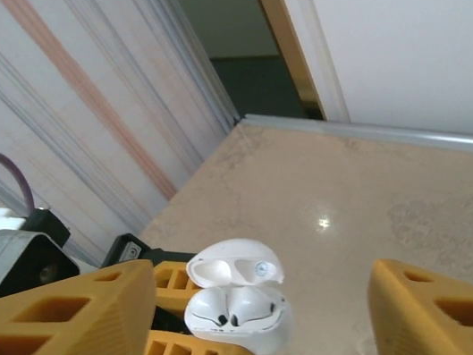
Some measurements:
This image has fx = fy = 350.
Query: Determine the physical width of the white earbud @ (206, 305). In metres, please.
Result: 0.016 m
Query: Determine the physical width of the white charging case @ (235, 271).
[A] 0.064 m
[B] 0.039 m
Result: [B]
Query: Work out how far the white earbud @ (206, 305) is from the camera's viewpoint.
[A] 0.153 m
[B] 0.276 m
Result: [A]
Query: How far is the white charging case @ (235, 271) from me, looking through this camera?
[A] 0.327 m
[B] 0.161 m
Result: [B]
